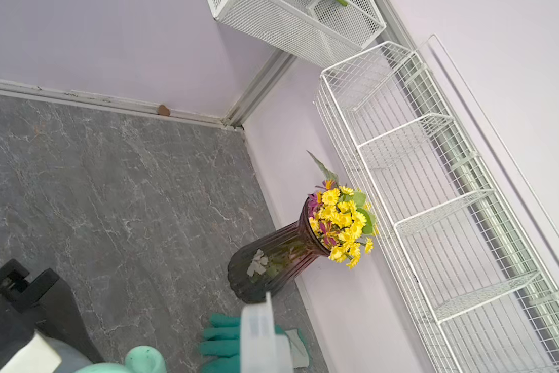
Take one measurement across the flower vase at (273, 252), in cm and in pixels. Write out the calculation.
Real span ≈ 7.9 cm
Endpoints: (263, 237), (292, 279)
Span in the image = √((292 − 263)² + (279 − 237)²) = 51 px
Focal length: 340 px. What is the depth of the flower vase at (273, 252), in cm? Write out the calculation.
Depth = focal length × real span ÷ span in the image = 340 × 7.9 ÷ 51 = 52.7 cm
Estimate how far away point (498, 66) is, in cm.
46.7
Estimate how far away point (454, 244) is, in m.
0.526
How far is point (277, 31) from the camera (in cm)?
46.1
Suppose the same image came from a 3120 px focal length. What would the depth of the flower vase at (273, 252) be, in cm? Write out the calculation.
Depth = focal length × real span ÷ span in the image = 3120 × 7.9 ÷ 51 = 483.3 cm
